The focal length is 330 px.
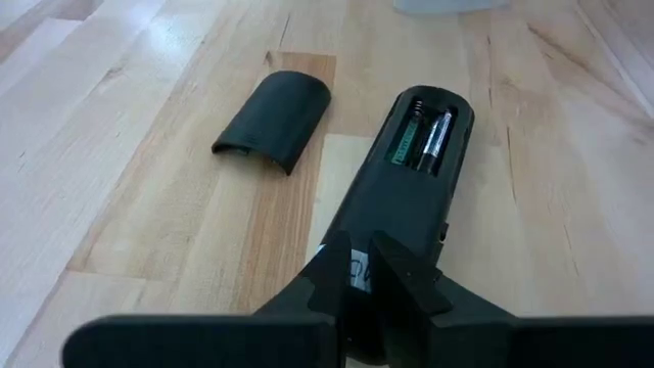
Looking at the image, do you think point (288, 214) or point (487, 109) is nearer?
point (288, 214)

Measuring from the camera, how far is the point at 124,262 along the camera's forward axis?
129 mm

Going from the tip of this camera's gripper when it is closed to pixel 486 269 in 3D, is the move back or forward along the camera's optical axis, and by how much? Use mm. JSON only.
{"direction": "forward", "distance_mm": 21}

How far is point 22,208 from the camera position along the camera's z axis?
0.143 meters

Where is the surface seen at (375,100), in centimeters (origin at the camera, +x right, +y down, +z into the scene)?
(2.6, -5.0, 18.9)

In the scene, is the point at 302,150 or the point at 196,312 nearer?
the point at 196,312

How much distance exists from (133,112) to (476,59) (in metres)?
0.212

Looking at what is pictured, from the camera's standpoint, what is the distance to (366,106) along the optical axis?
185mm

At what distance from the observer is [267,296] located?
122mm

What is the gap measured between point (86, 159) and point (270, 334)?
17.0 cm

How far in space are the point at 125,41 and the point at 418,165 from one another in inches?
8.45

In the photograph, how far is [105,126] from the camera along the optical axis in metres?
0.173

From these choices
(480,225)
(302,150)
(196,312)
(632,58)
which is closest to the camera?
(196,312)

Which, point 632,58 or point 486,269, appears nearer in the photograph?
point 486,269

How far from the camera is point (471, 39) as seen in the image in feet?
0.758

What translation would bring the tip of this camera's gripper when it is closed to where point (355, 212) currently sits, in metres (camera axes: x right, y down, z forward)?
(-0.002, -0.011, 0.003)

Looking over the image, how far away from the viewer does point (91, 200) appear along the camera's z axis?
0.145 m

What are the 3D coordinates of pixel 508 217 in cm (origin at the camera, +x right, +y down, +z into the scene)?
(7.9, 1.3, 14.5)

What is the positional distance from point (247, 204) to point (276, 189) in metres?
0.015

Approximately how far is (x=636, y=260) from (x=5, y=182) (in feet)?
0.911

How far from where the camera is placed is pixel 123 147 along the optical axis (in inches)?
6.46

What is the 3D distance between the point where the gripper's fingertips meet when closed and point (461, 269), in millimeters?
49

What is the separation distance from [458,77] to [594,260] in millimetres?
124

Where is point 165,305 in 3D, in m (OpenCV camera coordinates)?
(-0.060, 0.043, 0.120)

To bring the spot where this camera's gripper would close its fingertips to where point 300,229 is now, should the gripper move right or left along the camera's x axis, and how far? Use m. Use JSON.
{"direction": "left", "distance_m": 0.022}

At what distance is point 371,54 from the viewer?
0.217m

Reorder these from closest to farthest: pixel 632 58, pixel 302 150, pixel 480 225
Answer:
pixel 480 225 < pixel 302 150 < pixel 632 58
